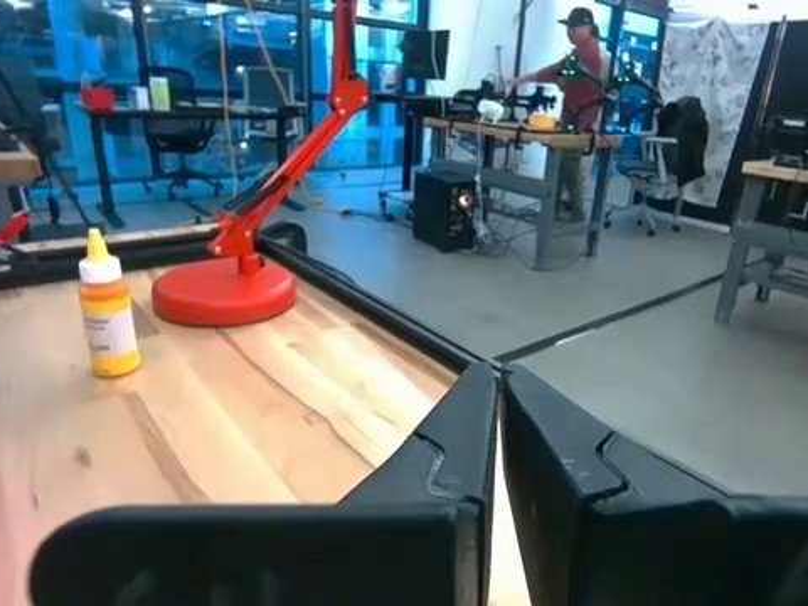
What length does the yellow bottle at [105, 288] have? roughly 119 mm
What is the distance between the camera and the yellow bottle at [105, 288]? roughly 425 mm
